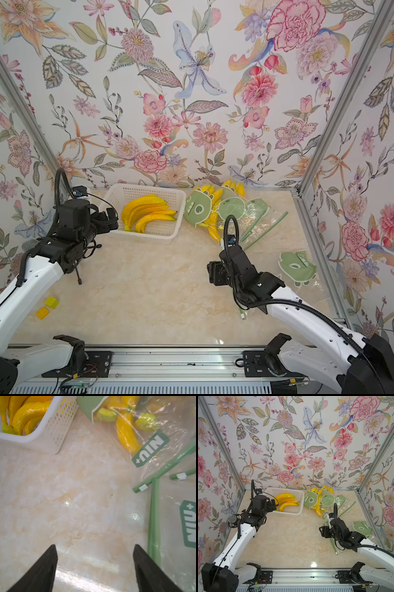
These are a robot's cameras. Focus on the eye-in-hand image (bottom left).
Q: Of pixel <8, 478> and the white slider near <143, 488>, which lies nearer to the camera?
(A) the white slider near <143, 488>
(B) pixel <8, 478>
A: A
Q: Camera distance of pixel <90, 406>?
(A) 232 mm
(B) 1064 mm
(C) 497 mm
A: A
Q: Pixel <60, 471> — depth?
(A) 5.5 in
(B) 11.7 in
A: B
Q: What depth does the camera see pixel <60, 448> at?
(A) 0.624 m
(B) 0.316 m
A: B
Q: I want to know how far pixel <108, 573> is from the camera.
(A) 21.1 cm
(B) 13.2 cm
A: A
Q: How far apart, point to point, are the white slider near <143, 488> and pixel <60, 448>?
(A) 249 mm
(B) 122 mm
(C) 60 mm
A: A
